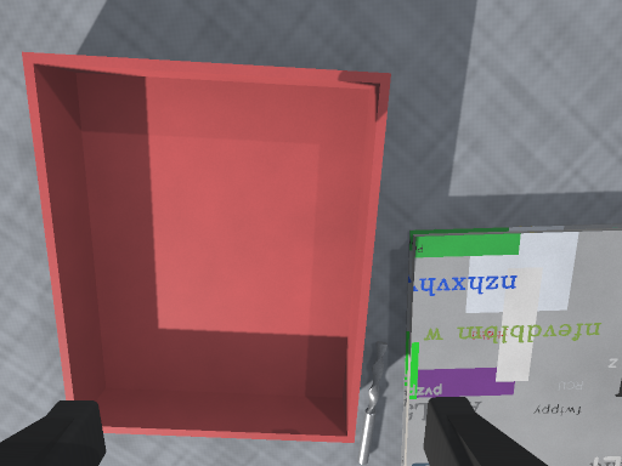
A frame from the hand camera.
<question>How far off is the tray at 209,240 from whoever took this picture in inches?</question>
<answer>7.3 inches</answer>
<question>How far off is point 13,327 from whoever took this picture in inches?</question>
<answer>7.9 inches</answer>
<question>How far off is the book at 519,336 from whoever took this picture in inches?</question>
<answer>7.5 inches</answer>
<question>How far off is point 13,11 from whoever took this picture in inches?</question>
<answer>6.4 inches</answer>
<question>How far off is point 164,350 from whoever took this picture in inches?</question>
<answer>7.9 inches</answer>
